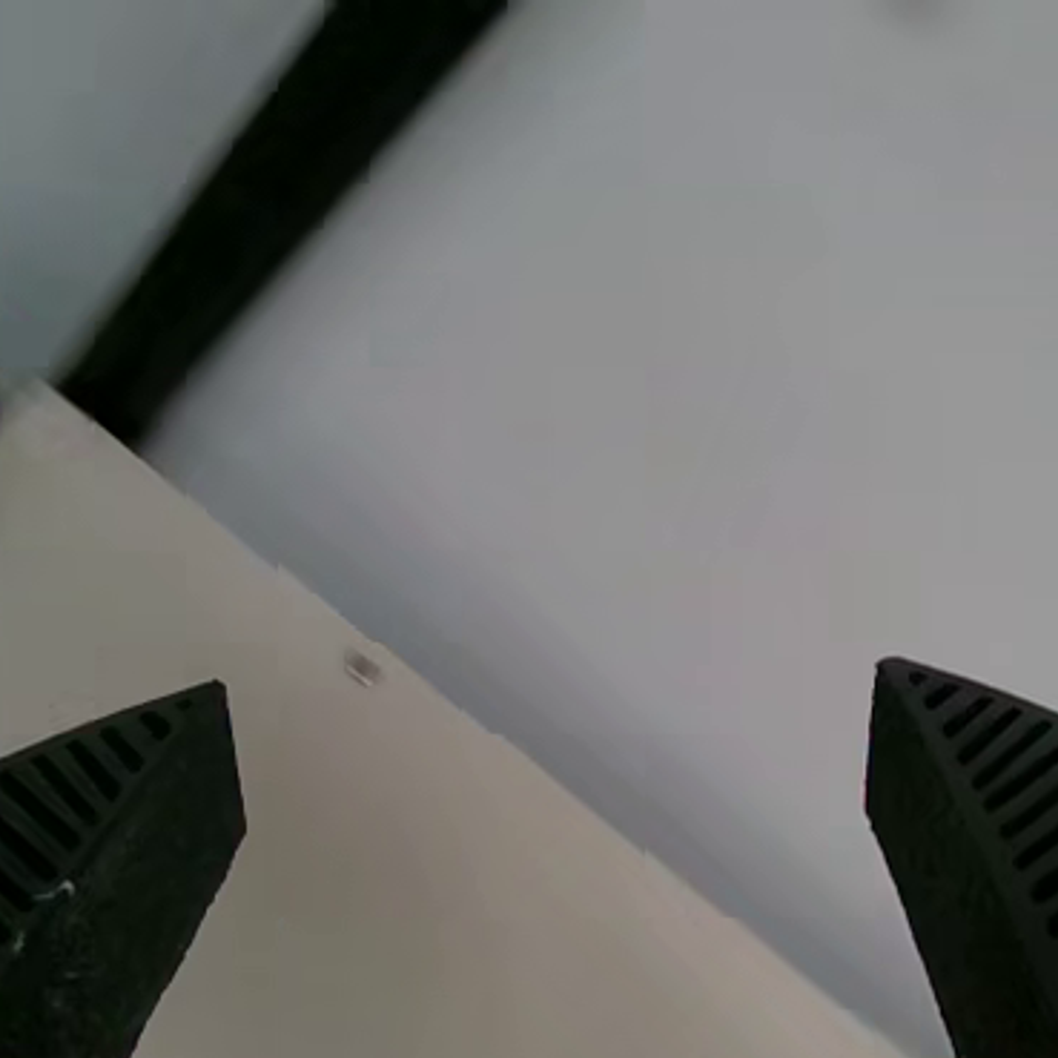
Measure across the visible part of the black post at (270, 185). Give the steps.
True span ≈ 4.6 cm
Opposite edges: (227, 149), (319, 226)
Span in pixels = √((319 - 227)² + (226 - 149)²) = 120 px
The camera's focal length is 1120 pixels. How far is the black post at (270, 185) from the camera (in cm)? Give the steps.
Depth = focal length × true span / span in pixels = 1120 × 4.6 / 120 = 42.9 cm
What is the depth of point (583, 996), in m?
0.56
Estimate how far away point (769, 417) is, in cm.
50.1
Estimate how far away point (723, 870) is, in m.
0.73
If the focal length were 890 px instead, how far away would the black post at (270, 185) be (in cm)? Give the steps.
Depth = focal length × true span / span in pixels = 890 × 4.6 / 120 = 34.1 cm
